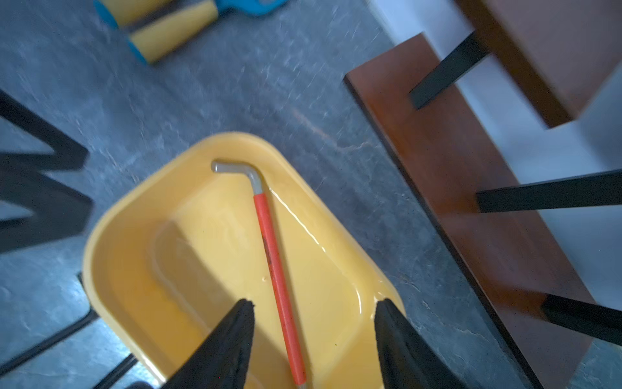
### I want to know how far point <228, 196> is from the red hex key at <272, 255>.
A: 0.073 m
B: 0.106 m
A: 0.073 m

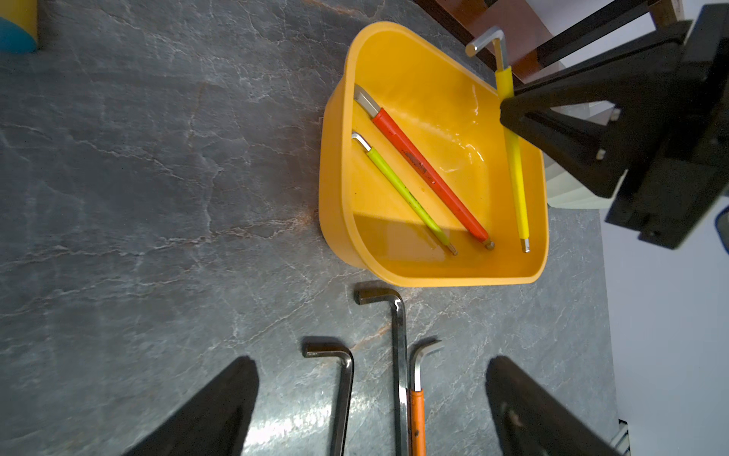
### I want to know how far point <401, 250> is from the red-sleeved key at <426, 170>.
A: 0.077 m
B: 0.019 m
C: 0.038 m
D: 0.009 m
A: 0.077 m

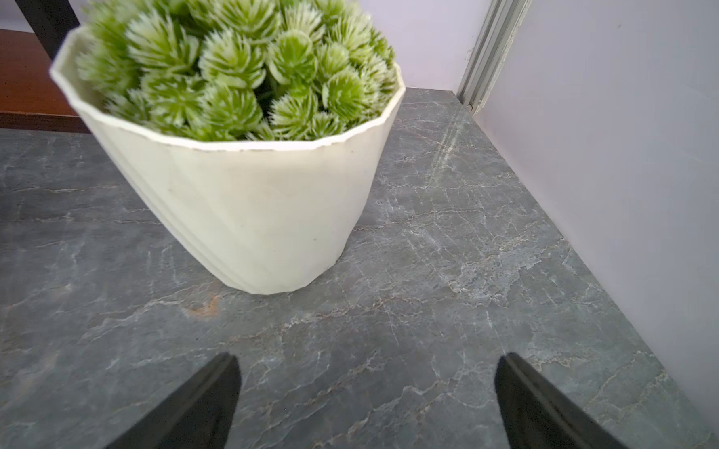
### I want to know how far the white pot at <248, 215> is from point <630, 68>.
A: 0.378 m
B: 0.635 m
A: 0.378 m

